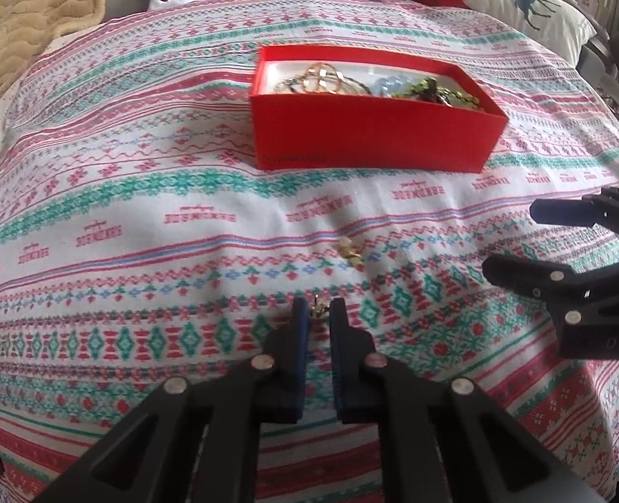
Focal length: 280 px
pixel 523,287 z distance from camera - 10.6 centimeters
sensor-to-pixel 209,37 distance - 29.2 centimeters
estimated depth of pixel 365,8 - 34.5 centimeters
